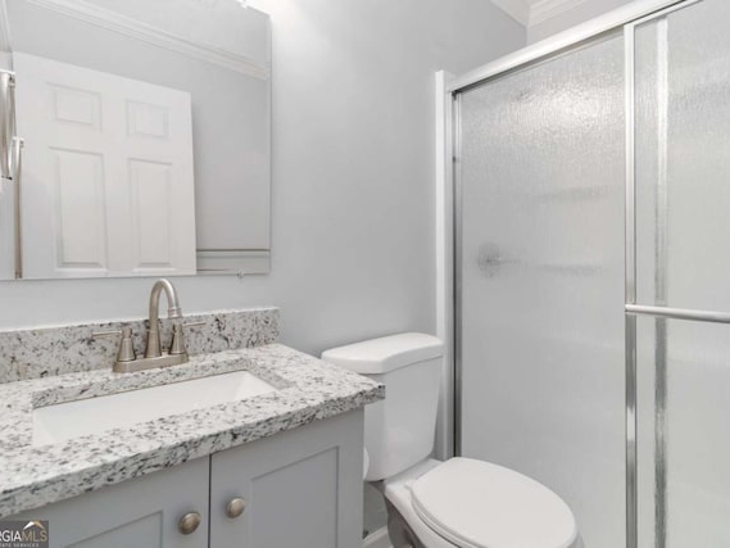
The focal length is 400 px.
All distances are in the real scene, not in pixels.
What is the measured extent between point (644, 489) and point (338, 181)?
1.39 m

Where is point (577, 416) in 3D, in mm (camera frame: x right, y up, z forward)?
(739, -492, 1375)

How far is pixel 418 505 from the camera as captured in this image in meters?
1.09

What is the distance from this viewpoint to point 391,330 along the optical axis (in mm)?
1561

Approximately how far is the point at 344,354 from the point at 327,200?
52 cm

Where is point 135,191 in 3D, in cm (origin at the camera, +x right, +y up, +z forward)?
(-57, 21, 103)

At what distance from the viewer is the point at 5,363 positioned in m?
0.86

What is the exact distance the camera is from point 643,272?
1182mm

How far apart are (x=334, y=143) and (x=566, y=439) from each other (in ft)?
4.34

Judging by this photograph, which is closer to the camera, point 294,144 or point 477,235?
point 294,144

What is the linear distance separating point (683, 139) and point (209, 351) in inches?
56.1

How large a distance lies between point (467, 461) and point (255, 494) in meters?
0.82

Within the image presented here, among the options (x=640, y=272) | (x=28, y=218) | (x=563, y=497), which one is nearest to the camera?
(x=28, y=218)

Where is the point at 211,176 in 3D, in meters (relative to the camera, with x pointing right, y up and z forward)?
(-0.43, 0.27, 1.14)

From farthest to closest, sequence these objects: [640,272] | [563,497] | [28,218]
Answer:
[563,497]
[640,272]
[28,218]

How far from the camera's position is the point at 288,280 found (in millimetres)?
1283

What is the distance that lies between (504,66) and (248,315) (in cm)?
129

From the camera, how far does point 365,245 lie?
4.82 ft

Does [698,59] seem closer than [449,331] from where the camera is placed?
Yes

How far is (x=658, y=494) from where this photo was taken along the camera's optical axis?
1.20 metres

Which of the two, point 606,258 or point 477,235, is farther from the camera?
point 477,235

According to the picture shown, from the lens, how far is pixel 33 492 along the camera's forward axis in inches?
19.3

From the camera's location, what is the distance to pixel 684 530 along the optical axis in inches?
46.1
